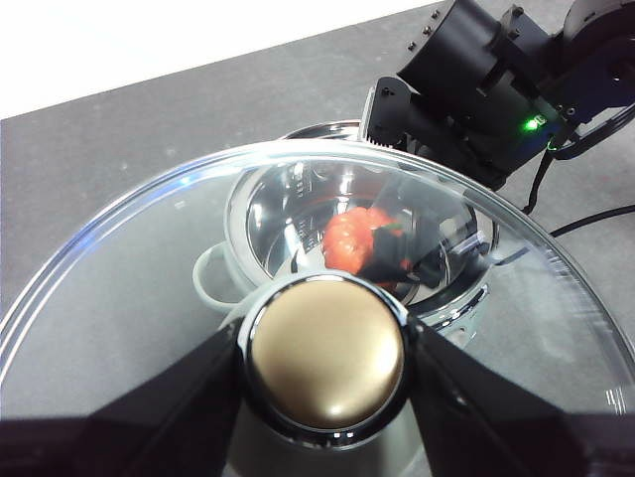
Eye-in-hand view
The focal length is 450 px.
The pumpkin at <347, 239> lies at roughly 0.22 m from the camera.
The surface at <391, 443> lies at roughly 0.12 m from the camera.
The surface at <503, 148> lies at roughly 0.30 m from the camera.
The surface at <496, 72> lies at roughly 0.27 m from the camera.
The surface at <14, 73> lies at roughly 0.66 m from the camera.
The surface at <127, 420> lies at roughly 0.07 m from the camera.
